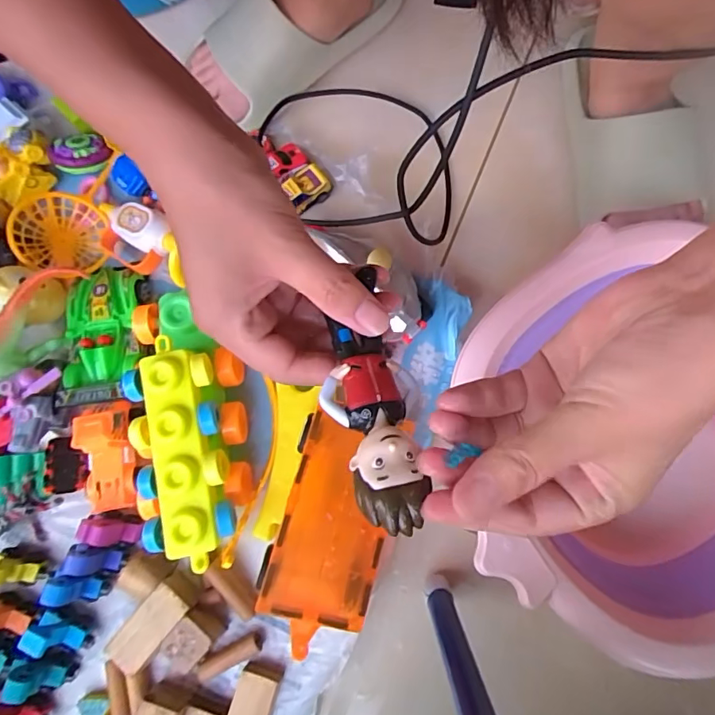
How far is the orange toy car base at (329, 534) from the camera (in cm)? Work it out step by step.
Opposite edges: (359, 433), (294, 659)
True span ≈ 17.4 cm
Apparent span = √((359 - 294)² + (659 - 433)²) = 235 px
Focal length ≈ 500 px
Distance = focal length · true span / apparent span = 500 · 17.4 / 235 = 37.0 cm
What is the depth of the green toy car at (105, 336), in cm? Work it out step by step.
Opposite edges: (110, 268), (102, 401)
True span ≈ 11.2 cm
Apparent span = √((110 - 102)² + (401 - 268)²) = 133 px
Distance = focal length · true span / apparent span = 500 · 11.2 / 133 = 42.1 cm
